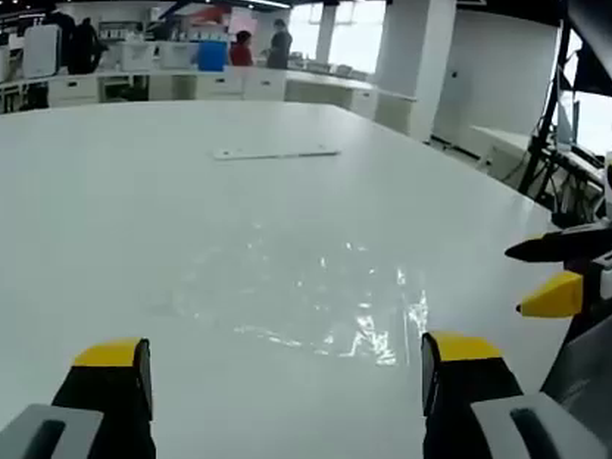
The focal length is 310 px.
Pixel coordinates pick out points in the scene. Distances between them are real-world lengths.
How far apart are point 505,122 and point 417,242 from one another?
4.691 m

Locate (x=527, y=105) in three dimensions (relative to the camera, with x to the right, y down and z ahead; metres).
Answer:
(3.300, -1.682, 3.433)

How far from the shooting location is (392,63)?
3.955 m

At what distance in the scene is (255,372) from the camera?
212 millimetres

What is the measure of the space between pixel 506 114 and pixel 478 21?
161.1 centimetres

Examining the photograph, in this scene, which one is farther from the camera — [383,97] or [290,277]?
[383,97]

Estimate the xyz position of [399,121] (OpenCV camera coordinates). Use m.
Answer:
(1.267, -1.408, 3.845)

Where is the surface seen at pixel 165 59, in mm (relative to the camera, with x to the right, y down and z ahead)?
(-1103, -1327, 2011)

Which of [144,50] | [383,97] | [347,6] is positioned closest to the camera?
[144,50]

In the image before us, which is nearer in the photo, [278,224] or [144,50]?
[278,224]

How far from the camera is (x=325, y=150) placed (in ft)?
2.302

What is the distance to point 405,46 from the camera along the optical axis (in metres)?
3.678

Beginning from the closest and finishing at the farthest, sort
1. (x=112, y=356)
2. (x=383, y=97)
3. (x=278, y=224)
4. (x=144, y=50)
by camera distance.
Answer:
1. (x=112, y=356)
2. (x=278, y=224)
3. (x=144, y=50)
4. (x=383, y=97)

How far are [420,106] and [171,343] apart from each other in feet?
14.576

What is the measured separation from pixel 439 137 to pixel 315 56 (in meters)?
2.832

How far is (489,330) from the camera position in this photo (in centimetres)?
28.2

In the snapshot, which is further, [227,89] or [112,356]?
[227,89]

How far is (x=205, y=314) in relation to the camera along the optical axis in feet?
0.819

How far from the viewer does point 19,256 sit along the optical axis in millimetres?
228

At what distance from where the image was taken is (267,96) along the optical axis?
2.455m

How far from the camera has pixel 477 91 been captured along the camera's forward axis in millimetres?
4033

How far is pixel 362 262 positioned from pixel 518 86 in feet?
16.001

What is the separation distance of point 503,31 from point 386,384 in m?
5.330
